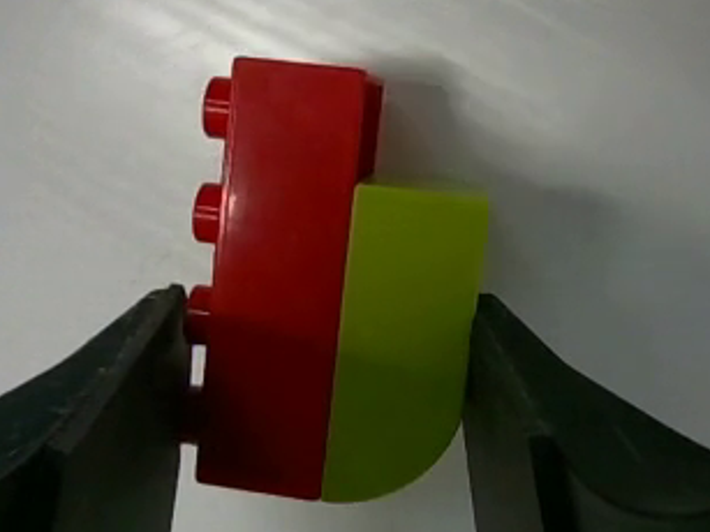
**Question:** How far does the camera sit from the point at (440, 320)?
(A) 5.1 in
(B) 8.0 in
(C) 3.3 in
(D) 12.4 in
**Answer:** A

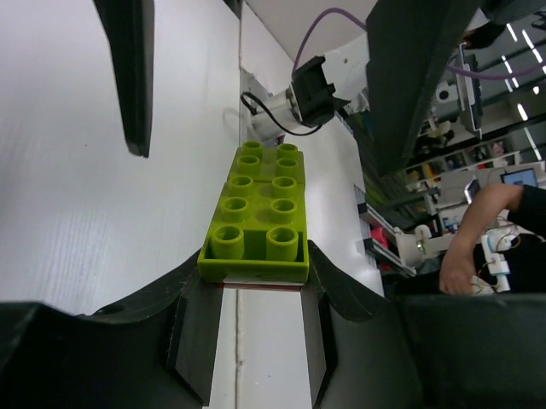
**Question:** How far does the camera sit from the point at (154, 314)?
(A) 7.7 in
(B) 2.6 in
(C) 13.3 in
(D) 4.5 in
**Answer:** B

